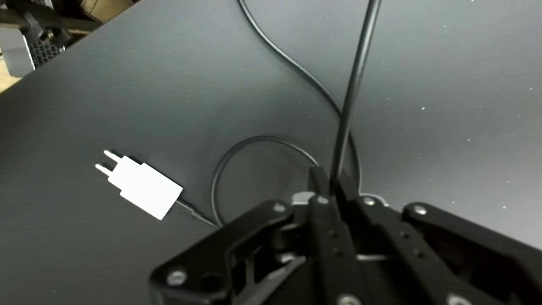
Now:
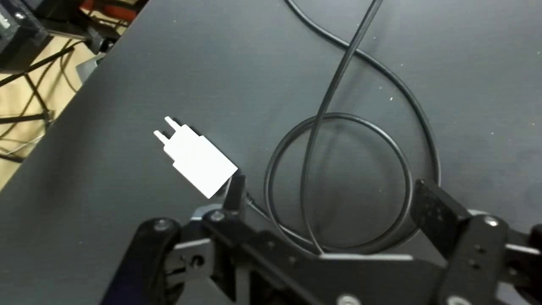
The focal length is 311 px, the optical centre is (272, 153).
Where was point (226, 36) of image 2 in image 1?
[181, 79]
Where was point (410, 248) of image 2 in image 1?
hidden
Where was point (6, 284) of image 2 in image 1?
out of view
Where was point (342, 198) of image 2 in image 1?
hidden
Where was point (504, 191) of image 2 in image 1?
hidden
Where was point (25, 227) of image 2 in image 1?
out of view
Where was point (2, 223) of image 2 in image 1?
out of view
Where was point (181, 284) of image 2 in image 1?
on the gripper
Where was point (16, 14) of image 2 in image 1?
out of view
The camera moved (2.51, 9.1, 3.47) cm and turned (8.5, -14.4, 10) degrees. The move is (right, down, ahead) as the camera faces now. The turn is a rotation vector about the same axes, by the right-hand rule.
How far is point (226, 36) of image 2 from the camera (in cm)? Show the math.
Match in image 1: (181, 79)
Lens distortion: small
Corrected for the turn = (181, 79) rotated by (-8.5, 14.4, -10) degrees = (256, 138)
Parallax in y = 138 - 36 = 102 px
Pixels from centre = 138 - 153 = -15 px
Depth = (focal length * move down - pixels from centre * move ahead) / parallax = (311 * 9.1 - (-15) * 3.47) / 102 = (2830.1 - (-52.05)) / 102 = 2882.15 / 102 = 28.3 cm
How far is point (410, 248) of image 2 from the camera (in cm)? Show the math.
Match in image 1: hidden, so can't triangulate
Estimated depth: about 29.4 cm
